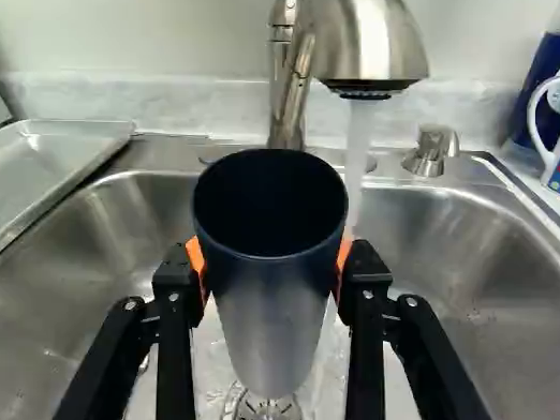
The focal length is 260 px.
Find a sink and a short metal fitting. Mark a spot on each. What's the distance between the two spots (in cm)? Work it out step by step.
Sink: at (484, 275), depth ~ 31.7 cm
Short metal fitting: at (432, 151), depth ~ 34.0 cm
Difference across the image ~ 16.7 cm
Depth difference = 34.0 - 31.7 = 2.3 cm
Total distance = sqrt(difference across the image**2 + depth difference**2) = sqrt(16.7**2 + 2.3**2) = 16.9 cm
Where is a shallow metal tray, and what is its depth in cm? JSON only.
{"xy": [17, 190], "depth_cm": 32.7}
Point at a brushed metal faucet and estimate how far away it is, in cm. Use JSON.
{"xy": [366, 31], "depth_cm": 11.2}
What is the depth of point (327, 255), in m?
0.106
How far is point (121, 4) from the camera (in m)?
0.377
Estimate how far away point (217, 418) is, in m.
0.312
